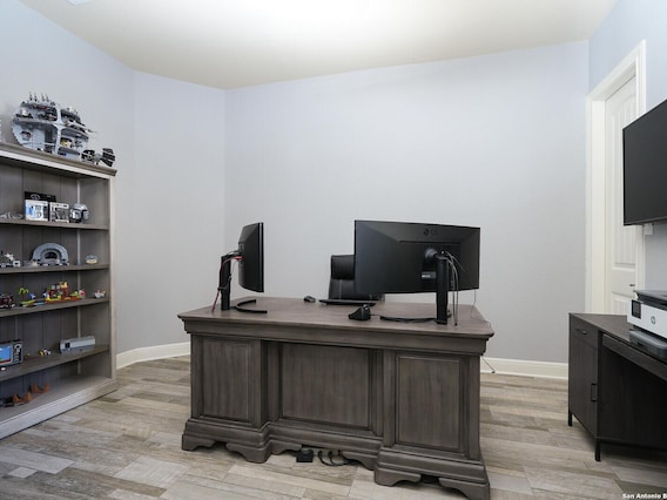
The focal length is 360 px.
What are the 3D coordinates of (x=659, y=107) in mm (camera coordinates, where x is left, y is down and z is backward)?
(-1782, -779, -1892)

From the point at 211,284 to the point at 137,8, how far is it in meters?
2.61

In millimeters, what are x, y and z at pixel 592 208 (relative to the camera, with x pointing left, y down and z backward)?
(-2225, -358, -2996)

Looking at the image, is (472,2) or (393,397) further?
(472,2)

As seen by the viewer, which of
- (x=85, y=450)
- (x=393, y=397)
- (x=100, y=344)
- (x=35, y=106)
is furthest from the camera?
(x=100, y=344)

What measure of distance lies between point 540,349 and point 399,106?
2.67m

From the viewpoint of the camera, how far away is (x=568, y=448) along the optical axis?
203 centimetres

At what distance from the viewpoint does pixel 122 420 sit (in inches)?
99.2

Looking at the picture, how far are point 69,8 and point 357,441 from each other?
376 centimetres

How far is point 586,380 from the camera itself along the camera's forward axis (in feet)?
6.71

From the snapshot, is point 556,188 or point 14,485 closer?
point 14,485

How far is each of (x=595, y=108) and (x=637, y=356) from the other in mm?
2384

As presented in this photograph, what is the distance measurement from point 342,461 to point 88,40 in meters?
3.99

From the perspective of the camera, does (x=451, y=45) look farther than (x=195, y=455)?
Yes

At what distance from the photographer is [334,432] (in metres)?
1.95

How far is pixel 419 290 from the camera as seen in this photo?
1.90m

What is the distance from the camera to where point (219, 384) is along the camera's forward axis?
6.78 feet

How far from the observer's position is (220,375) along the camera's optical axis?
2.06 metres

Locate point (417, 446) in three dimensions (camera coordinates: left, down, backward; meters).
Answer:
(-0.41, 0.96, -1.75)

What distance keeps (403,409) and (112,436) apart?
185cm

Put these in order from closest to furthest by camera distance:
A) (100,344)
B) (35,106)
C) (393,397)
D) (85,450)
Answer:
1. (393,397)
2. (85,450)
3. (35,106)
4. (100,344)

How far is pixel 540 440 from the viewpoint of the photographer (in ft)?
7.00

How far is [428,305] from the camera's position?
233cm
